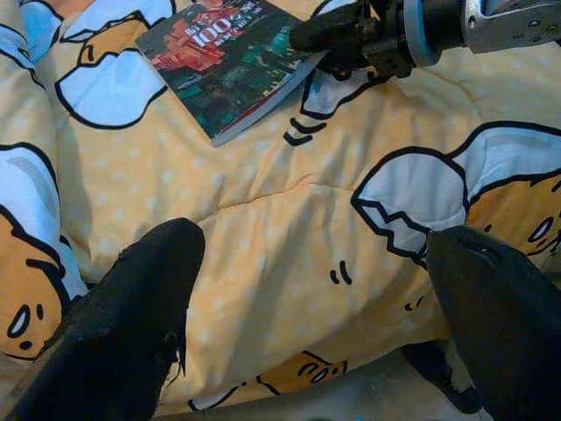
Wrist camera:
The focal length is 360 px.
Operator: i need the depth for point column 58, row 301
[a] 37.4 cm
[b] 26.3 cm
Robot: [b] 26.3 cm
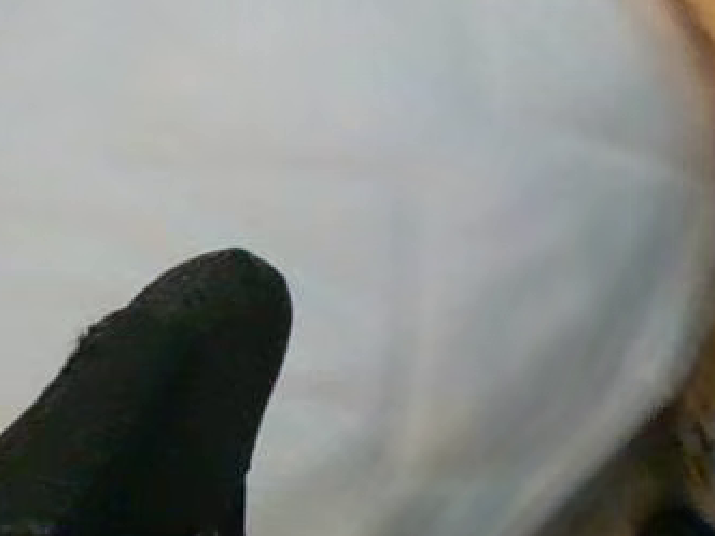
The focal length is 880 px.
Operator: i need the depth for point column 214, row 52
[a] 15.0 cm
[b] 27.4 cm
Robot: [b] 27.4 cm
